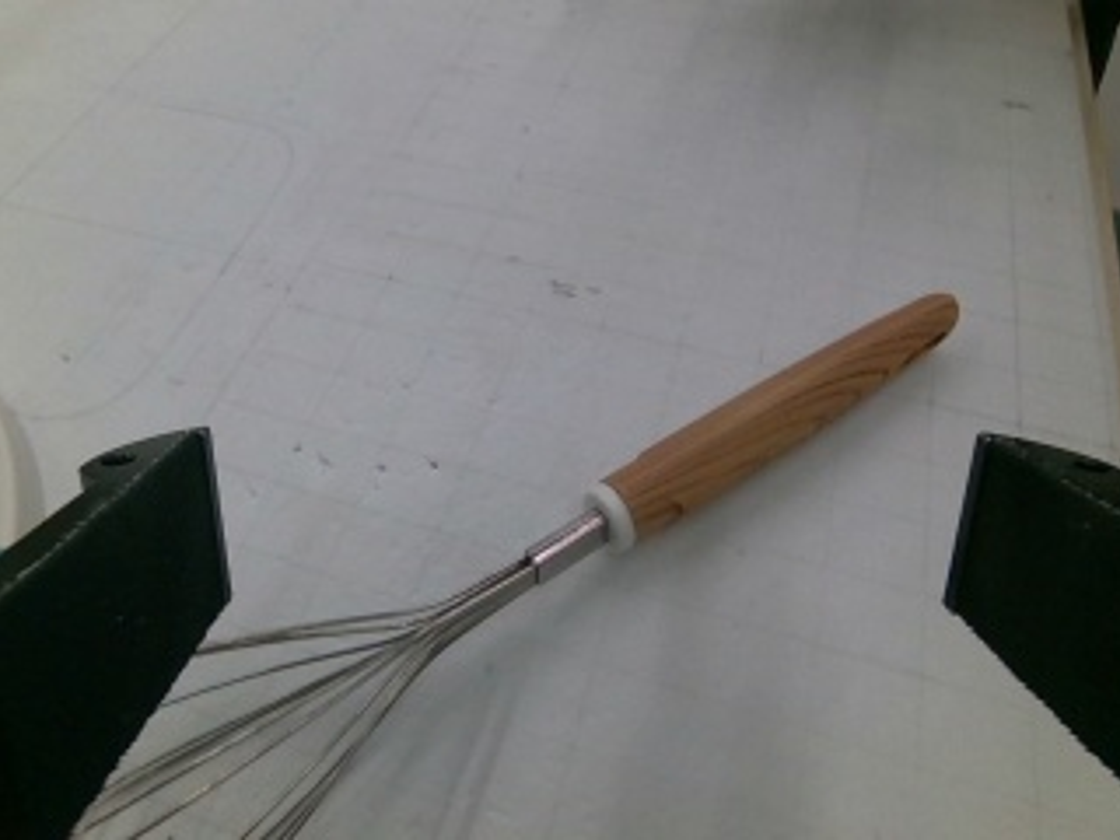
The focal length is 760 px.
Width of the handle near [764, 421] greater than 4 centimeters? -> no
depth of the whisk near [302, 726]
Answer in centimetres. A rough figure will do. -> 17 centimeters
